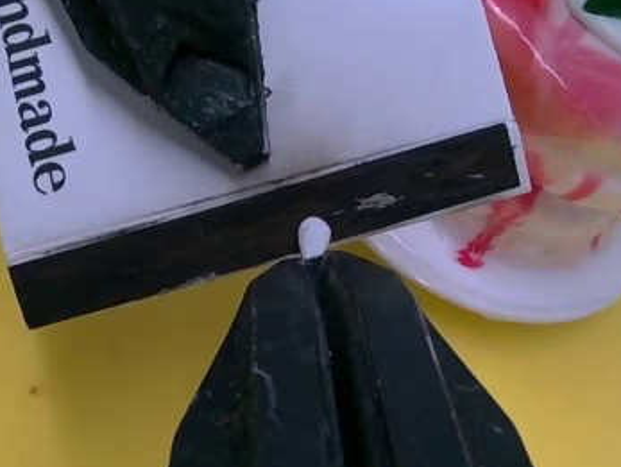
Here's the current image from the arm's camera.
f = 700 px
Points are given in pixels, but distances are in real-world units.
| point-to-point distance point (24,258)–point (419,247) | 11.0cm |
| depth separation point (24,258) to point (527,124) | 5.6cm |
| more distant of point (589,9) / point (419,247) | point (419,247) |
| point (535,142) depth from viewpoint | 16.8cm |
| point (435,242) depth (from camera) | 19.3cm |
| sensor-to-point (9,407) distance | 14.4cm |
